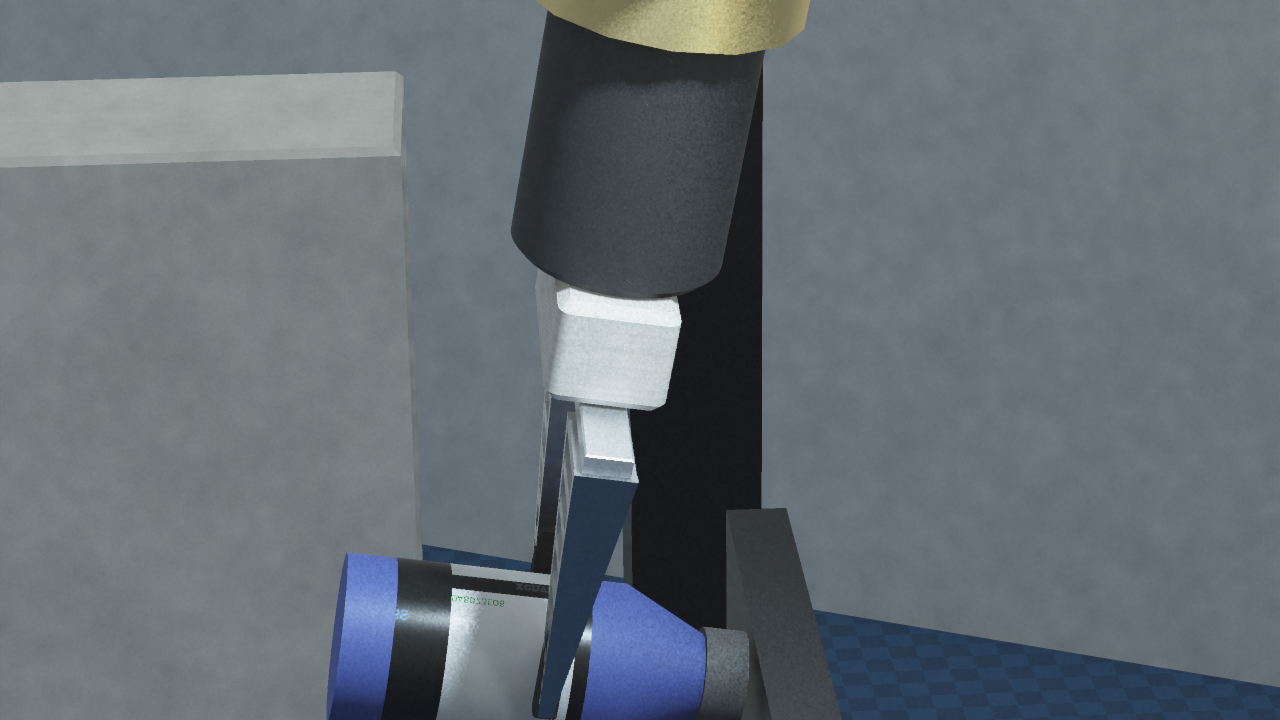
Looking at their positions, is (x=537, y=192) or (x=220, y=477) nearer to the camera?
(x=537, y=192)

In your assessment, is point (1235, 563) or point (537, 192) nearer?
point (537, 192)

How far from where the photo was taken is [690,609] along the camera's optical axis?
1718 mm

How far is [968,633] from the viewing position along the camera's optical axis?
299.7 centimetres

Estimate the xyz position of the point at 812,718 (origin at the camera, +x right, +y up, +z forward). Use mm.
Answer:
(49, -103, 894)

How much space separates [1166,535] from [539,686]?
2040mm

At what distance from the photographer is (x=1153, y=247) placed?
279.0 centimetres

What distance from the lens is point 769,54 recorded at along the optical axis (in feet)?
9.420

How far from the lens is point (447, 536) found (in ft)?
10.478

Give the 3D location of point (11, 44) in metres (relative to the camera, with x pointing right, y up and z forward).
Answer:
(-0.644, 0.324, 3.195)

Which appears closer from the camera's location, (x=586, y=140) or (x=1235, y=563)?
(x=586, y=140)

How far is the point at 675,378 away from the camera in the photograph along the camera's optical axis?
1.668 metres

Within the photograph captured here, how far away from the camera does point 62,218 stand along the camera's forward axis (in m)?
1.528

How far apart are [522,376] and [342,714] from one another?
7.133 feet

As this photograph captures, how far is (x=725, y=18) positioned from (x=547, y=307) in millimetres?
111

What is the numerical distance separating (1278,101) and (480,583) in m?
1.895

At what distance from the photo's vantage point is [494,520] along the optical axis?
316.5 cm
